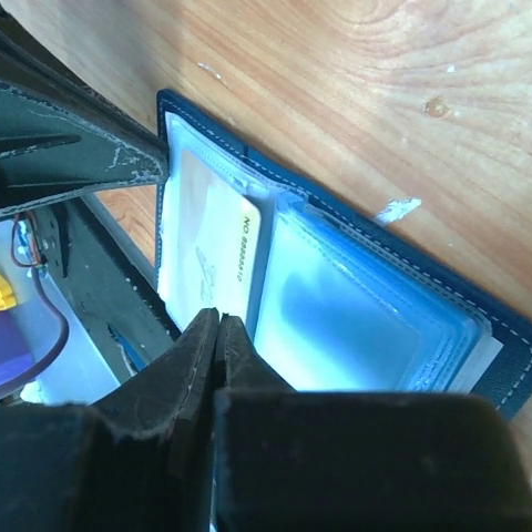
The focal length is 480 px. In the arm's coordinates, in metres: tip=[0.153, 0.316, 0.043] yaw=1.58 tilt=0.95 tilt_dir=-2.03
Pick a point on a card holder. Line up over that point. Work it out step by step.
Card holder: pixel (480, 329)
Spot straight below the gripper: (263, 300)
Error right in the picture ≈ 0.067 m
Error up in the picture ≈ 0.023 m (as if seen from straight overhead; perspective puts the point's pixel below the landing spot)
Picture right, in the arm's axes = (cos(yaw), sin(yaw)) = (cos(1.58), sin(1.58)) = (-0.009, 1.000)
Picture up, in the arm's axes = (-sin(yaw), cos(yaw)) = (-1.000, -0.009)
Move = error right * picture right + error up * picture up = 0.067 * (-0.009, 1.000) + 0.023 * (-1.000, -0.009) = (-0.024, 0.067) m
Goal = tip + move = (0.153, 0.316) + (-0.024, 0.067) = (0.129, 0.383) m
Length of the move = sqrt((-0.024)^2 + 0.067^2) = 0.071 m
Already lined up (within 0.02 m)? 0.071 >= 0.02, so no
